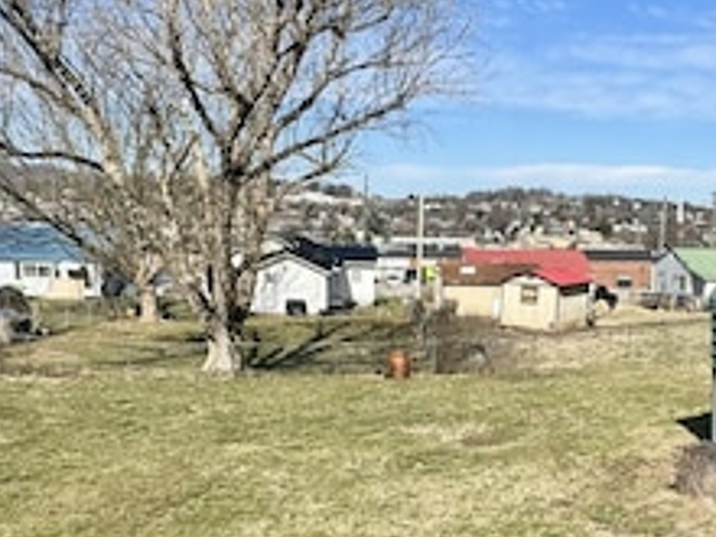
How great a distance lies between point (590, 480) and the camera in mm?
10915

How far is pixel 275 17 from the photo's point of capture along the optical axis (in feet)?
62.6

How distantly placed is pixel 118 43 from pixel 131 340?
15159 mm

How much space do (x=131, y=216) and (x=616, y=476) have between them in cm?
1558

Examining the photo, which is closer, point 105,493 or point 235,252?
point 105,493

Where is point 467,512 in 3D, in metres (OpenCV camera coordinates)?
(1.29, 2.75, 9.96)

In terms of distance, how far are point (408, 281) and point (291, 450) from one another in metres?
56.3

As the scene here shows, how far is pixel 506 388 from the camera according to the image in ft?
58.5

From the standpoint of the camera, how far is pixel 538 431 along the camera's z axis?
13779 millimetres

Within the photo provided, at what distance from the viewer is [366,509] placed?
34.1 feet

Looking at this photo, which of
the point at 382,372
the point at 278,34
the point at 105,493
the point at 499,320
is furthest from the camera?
the point at 499,320

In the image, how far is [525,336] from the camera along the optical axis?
3085 centimetres

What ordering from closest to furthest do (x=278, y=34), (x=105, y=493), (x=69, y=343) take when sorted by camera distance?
(x=105, y=493) < (x=278, y=34) < (x=69, y=343)

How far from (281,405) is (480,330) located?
19.9 m

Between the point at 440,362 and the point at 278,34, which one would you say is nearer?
the point at 278,34

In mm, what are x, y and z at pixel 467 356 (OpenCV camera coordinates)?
(3124, 2382, 24000)

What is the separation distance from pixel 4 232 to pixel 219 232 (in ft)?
142

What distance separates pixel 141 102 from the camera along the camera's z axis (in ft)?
70.8

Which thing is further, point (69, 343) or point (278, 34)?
point (69, 343)

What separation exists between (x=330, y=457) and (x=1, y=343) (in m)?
20.2

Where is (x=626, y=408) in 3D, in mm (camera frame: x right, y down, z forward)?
(4863, 2495, 15268)

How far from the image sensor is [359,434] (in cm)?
1428

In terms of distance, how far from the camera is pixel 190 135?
21.1 m
